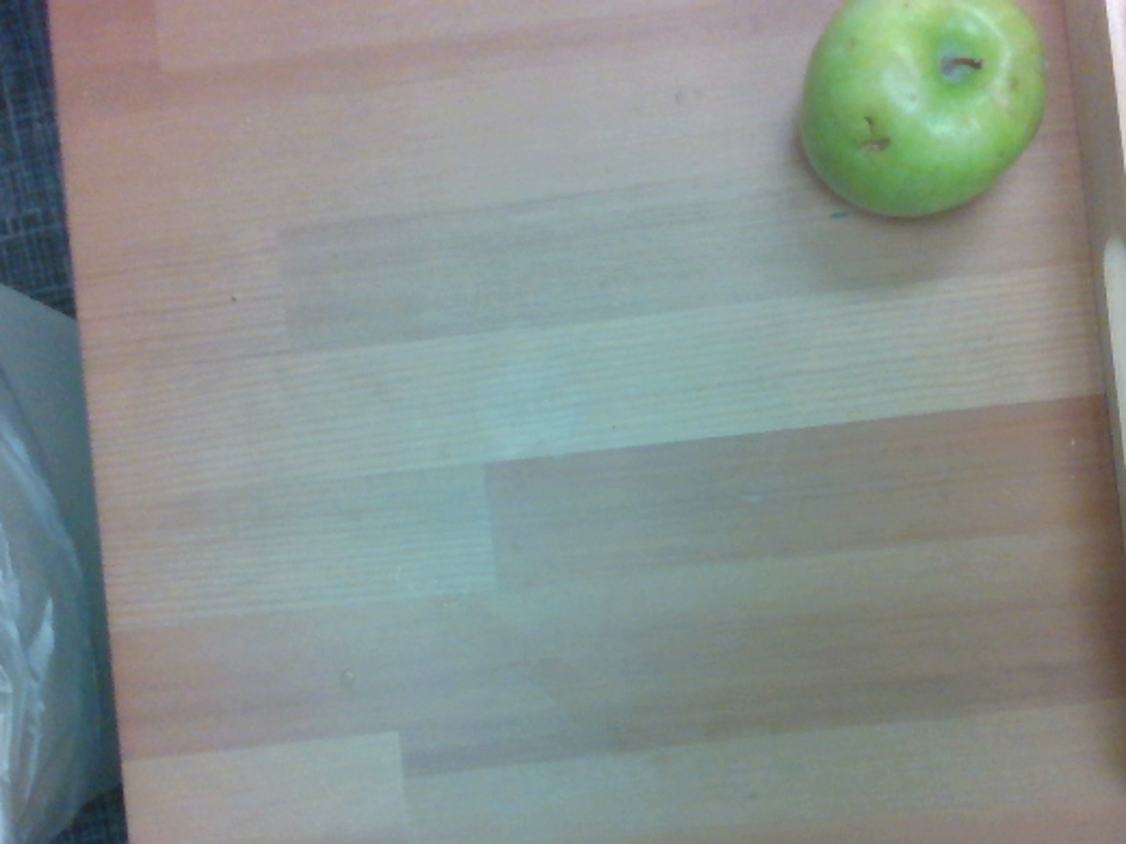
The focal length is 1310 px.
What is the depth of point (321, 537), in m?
0.468
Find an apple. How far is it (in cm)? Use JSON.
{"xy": [923, 102], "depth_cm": 40.6}
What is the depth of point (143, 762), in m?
0.468
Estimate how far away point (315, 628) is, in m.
0.467
